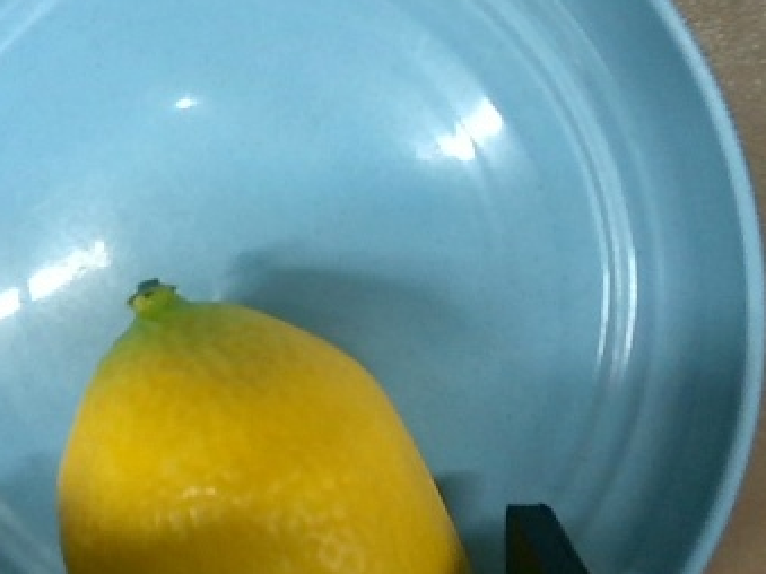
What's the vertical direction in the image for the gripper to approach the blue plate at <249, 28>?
Up.
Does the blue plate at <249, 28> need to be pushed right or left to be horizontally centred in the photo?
Right.
